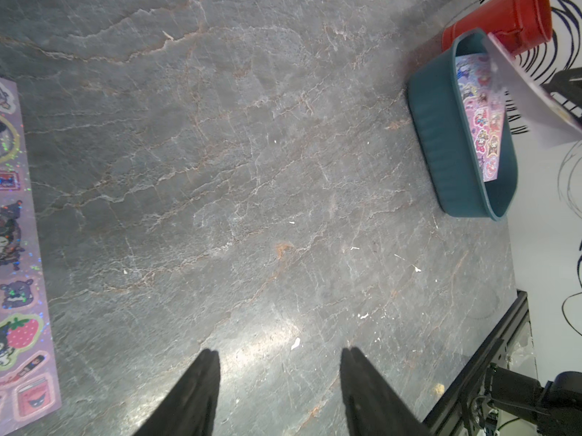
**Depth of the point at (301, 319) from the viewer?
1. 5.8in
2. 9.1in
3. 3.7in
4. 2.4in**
2

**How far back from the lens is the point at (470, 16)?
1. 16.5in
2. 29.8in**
1

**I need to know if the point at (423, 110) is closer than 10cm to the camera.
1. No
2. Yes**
1

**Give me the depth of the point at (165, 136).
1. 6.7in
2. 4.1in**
1

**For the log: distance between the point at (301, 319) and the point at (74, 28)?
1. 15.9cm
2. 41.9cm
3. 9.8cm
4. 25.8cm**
4

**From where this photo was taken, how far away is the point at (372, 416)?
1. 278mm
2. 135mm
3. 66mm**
3

